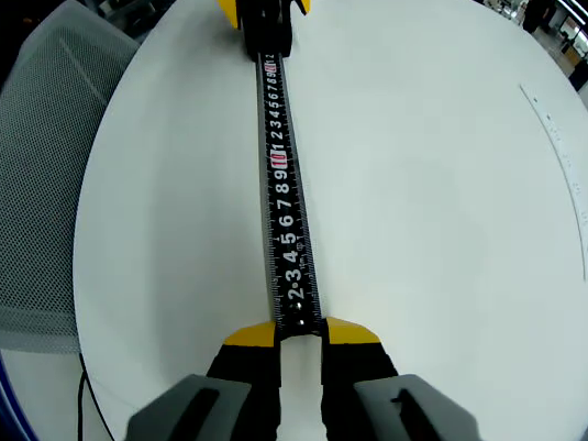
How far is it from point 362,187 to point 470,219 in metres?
0.089

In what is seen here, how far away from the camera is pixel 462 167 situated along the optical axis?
146 mm

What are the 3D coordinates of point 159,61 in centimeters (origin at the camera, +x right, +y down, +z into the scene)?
(-17.1, -19.7, 20.4)

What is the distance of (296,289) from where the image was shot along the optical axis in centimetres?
11.7

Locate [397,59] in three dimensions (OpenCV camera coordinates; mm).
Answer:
(105, -165, 180)

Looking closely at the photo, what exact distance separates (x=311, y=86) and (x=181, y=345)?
0.721 feet

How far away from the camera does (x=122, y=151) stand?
0.169 meters

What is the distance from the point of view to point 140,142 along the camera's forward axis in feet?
0.554

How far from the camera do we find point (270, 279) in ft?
0.443

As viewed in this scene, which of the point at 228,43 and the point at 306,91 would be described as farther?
the point at 228,43

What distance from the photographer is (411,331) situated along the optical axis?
121 mm

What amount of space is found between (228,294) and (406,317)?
11.1cm

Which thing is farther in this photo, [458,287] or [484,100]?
[484,100]

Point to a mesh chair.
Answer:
(25, 184)

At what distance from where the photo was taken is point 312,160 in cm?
15.3

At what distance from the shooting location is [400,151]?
15.2cm

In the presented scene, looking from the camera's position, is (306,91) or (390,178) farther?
(306,91)

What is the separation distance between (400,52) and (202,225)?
0.258 m

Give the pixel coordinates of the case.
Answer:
(264, 1)
